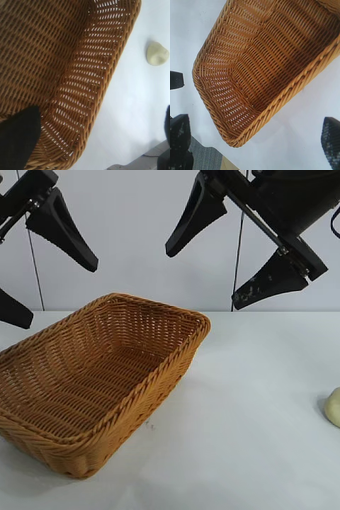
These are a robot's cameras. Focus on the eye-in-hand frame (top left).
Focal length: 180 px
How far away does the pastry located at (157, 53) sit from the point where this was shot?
About 43.5 cm from the camera.
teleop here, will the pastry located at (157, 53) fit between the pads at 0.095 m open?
yes
